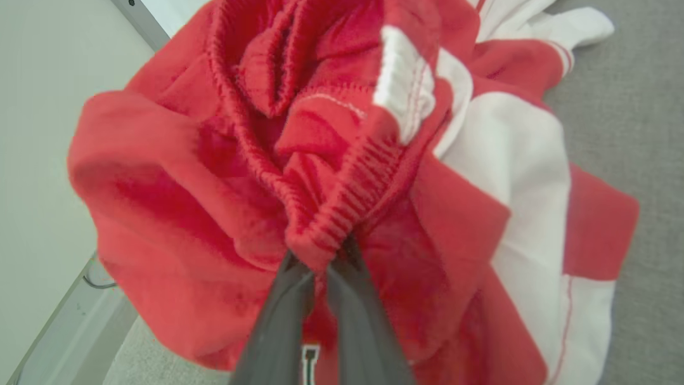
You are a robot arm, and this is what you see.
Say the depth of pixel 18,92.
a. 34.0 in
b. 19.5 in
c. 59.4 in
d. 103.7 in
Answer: b
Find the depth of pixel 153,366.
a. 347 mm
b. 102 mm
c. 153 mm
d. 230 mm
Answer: c
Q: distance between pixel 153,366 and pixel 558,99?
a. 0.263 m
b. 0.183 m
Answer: a
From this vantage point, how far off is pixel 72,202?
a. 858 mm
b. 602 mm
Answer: b
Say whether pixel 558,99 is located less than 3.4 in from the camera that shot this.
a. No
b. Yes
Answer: a
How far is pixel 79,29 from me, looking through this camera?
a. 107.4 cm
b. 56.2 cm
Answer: b
